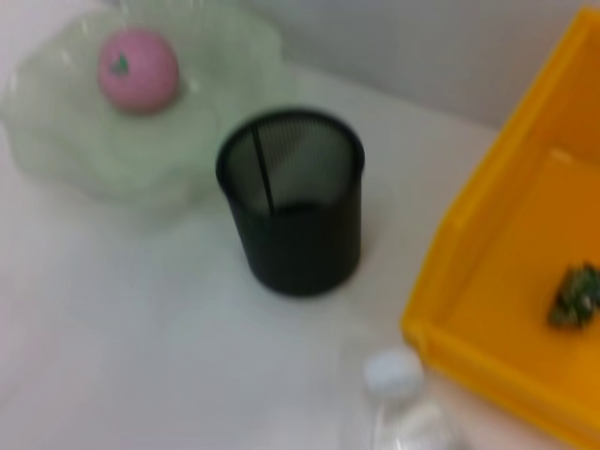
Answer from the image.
1. Estimate the true distance between point (345, 192) and the holder at (295, 216). Roughly is fine.
3 cm
2. Find the distance between the bottle cap and the camera. Roughly is fine.
34 cm
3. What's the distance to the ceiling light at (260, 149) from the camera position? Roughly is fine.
not visible
4. Find the distance between the plate at (56, 123) and the camera. Roughly is fine.
42 cm
